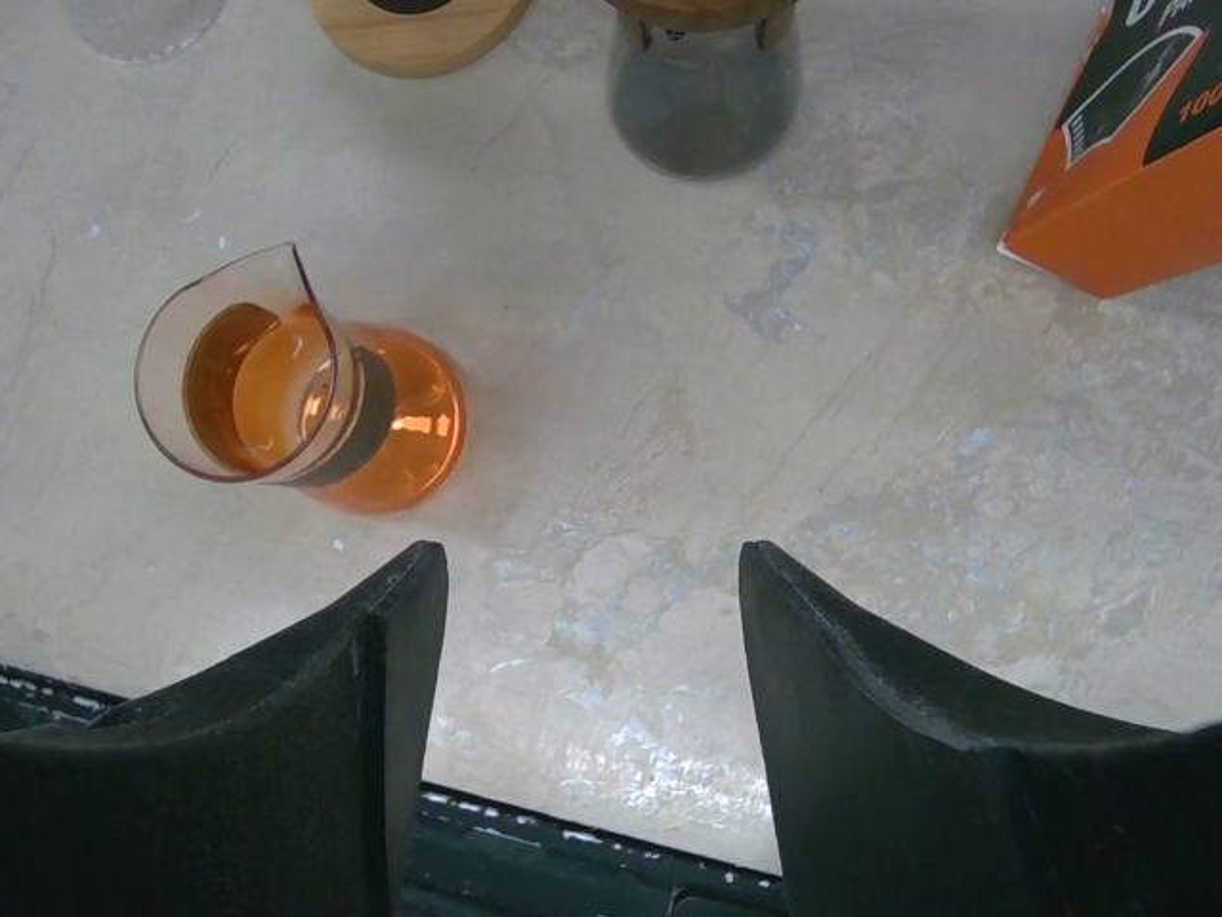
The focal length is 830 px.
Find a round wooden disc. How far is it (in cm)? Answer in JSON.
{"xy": [430, 42], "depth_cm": 40.0}
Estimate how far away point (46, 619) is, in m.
0.413
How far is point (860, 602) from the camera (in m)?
0.369
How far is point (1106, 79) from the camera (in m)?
0.340
